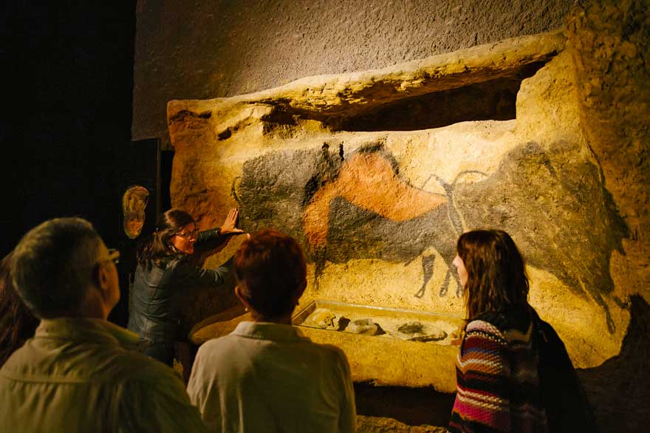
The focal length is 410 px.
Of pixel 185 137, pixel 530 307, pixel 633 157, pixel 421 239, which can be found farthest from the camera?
pixel 185 137

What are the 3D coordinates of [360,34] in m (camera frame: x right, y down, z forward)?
(0.26, -1.34, 3.00)

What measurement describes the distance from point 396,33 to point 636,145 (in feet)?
5.94

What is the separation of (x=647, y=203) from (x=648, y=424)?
0.80 meters

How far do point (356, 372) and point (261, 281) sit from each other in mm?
1154

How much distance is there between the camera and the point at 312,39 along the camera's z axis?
10.4 ft

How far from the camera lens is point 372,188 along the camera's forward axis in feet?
9.08

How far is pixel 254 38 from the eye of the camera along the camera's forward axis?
337 centimetres

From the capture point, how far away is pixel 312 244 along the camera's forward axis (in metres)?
2.88

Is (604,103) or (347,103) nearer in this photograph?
(604,103)

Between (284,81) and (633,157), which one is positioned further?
(284,81)

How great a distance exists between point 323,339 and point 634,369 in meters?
1.37

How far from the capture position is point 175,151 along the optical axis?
316 cm

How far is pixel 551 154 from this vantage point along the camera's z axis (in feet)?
7.07

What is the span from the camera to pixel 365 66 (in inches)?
117

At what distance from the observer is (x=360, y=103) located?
2801mm

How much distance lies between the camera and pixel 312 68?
3154 mm

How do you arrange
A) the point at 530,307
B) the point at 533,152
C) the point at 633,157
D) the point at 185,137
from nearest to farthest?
1. the point at 530,307
2. the point at 633,157
3. the point at 533,152
4. the point at 185,137

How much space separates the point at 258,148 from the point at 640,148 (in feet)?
7.32

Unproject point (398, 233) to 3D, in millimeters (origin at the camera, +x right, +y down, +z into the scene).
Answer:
(487, 110, 2701)

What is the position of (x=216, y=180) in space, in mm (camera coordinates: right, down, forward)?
(-804, -264, 3004)

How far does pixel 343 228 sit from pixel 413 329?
2.75 feet

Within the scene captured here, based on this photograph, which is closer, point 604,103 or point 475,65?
point 604,103
